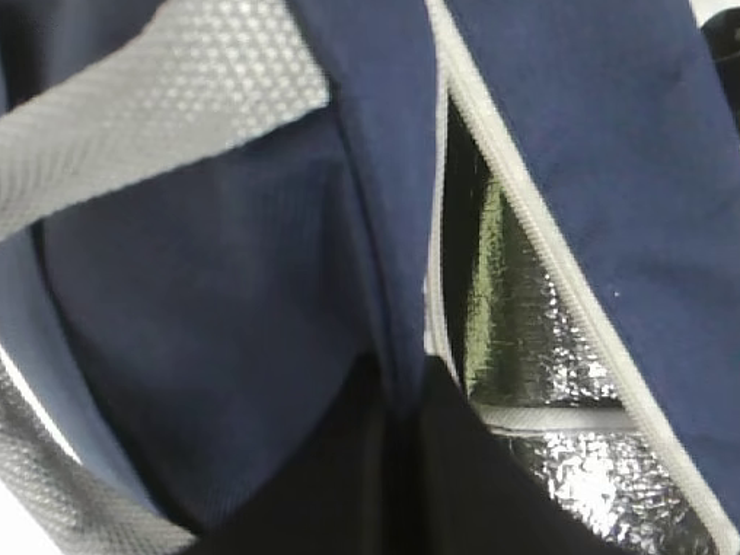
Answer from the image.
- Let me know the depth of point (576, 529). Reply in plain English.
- I'd estimate 7.2 cm.
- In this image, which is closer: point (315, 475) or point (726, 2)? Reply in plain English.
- Point (315, 475), it seems.
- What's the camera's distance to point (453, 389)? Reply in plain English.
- I'd estimate 10.4 cm.
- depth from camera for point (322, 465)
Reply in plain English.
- Maybe 8.3 cm.
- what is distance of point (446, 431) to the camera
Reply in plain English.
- About 9.2 cm from the camera.
